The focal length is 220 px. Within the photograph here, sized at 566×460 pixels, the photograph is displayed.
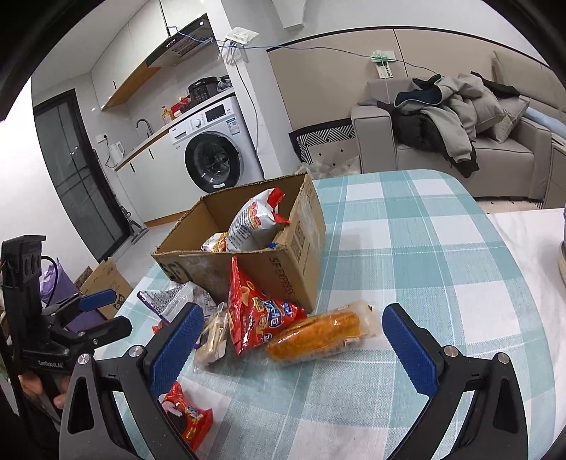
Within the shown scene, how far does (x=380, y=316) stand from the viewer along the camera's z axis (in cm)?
24.0

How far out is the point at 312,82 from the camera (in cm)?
169.8

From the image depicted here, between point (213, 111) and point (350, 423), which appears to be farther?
point (213, 111)

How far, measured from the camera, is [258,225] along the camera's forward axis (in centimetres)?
23.7

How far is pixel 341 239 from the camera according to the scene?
1.265 ft

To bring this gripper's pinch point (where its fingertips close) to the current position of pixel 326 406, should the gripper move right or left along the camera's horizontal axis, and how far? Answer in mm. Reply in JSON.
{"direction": "right", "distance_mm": 33}

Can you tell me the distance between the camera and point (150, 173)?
6.639 feet

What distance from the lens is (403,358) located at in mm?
79

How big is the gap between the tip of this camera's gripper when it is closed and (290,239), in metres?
0.104

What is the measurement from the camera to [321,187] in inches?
22.96

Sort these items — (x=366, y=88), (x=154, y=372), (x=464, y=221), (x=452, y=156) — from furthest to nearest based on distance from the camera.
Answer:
(x=366, y=88), (x=452, y=156), (x=464, y=221), (x=154, y=372)

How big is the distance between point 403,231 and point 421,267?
0.303 ft

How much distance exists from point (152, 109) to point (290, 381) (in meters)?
3.239

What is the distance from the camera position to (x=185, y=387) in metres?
0.221

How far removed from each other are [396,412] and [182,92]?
2.944 metres

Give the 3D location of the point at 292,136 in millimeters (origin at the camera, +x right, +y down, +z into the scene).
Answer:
(-9, -1119, 2060)

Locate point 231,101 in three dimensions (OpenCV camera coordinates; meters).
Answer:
(-0.459, -1.073, 1.332)

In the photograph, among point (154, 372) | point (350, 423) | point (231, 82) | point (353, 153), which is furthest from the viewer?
point (353, 153)

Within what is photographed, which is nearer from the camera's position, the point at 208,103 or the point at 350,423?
the point at 350,423

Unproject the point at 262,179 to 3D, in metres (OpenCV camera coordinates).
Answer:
(-0.258, -0.551, 1.783)

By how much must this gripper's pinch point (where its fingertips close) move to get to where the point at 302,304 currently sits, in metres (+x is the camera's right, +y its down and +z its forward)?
(0.012, 0.039, 0.136)

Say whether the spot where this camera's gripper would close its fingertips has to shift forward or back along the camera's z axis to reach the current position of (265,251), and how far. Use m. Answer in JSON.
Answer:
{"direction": "forward", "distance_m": 0.083}

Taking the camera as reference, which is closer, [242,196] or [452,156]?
[242,196]

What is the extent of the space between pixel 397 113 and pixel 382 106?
17.1 centimetres

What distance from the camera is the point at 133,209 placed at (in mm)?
2480

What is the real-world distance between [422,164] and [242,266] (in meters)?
1.273

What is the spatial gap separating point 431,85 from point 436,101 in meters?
0.277
